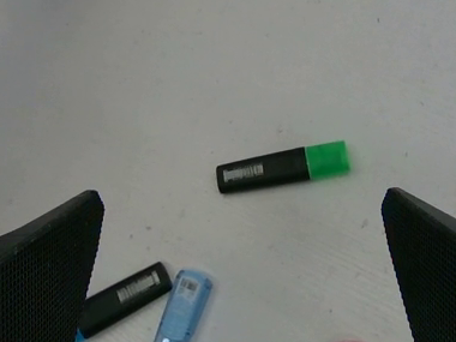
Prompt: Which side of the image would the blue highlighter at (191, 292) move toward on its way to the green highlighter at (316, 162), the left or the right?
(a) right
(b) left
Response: (a) right

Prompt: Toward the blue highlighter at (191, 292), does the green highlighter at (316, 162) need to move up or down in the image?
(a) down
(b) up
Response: (a) down

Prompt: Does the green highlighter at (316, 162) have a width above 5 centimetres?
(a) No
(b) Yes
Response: (a) No

